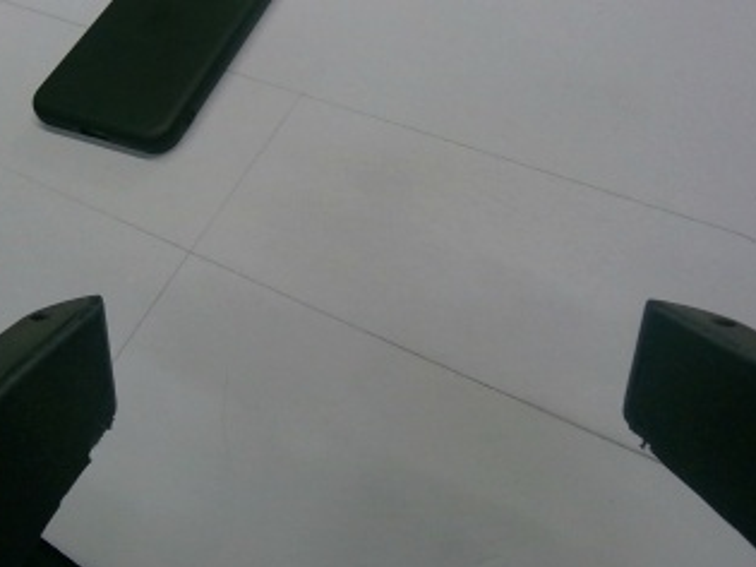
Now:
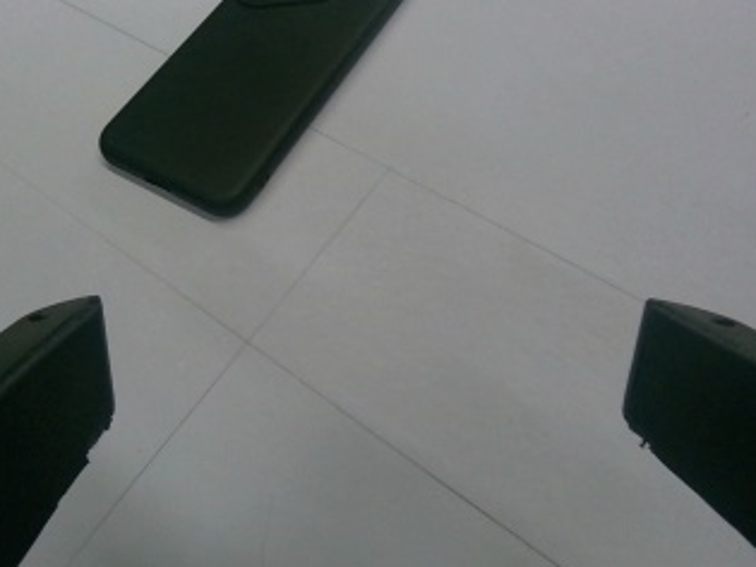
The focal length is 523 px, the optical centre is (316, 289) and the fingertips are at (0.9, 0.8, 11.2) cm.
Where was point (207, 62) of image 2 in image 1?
[125, 25]
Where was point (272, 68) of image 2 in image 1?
[186, 24]
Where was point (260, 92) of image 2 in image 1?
[177, 44]
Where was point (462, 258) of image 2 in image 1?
[374, 156]
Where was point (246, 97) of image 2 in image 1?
[165, 50]
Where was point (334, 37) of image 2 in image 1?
out of view
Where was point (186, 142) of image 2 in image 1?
[113, 94]
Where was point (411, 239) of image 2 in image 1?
[328, 147]
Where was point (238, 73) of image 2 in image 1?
[156, 31]
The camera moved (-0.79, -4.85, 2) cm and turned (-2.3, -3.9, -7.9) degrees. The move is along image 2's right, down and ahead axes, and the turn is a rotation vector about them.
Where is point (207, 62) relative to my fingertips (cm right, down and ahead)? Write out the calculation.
In image 1: (125, 25)
Lens distortion: small
Corrected for the turn = (125, 25) rotated by (2.3, 3.9, 7.9) degrees = (200, -18)
Shift in y = -18 - 62 = -80 px
Pixels from centre = -18 - 289 = -307 px
Depth = (focal length · move down - pixels from centre · move ahead) / shift = (523 · (-4.85) - (-307) · 2) / (-80) = (-2536.55 - (-614)) / (-80) = -1922.55 / (-80) = 24.0 cm
Right of the camera ≈ -5.1 cm
Down from the camera ≈ -10.6 cm
From the fingertips = (right, down, depth) - fingertips = (-5.1, -10.6, 24.0) - (0.9, 0.8, 11.2) = (-6.0, -11.4, 12.8) cm
Between the fingers? no
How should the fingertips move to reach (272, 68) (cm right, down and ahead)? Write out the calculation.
In image 1: (186, 24)
Lens distortion: small
Corrected for the turn = (186, 24) rotated by (2.3, 3.9, 7.9) degrees = (260, -13)
Shift in y = -13 - 68 = -81 px
Pixels from centre = -13 - 289 = -302 px
Depth = (focal length · move down - pixels from centre · move ahead) / shift = (523 · (-4.85) - (-302) · 2) / (-81) = (-2536.55 - (-604)) / (-81) = -1932.55 / (-81) = 23.9 cm
Right of the camera = (x - centre x) · depth / focal length = (272 - 316) · 23.9 / 523 = -2.0 cm
Down from the camera = (y - centre y) · depth / focal length = (68 - 289) · 23.9 / 523 = -10.1 cm
From the fingertips = (right, down, depth) - fingertips = (-2.0, -10.1, 23.9) - (0.9, 0.8, 11.2) = (-2.9, -10.9, 12.7) cm
Between the fingers? no
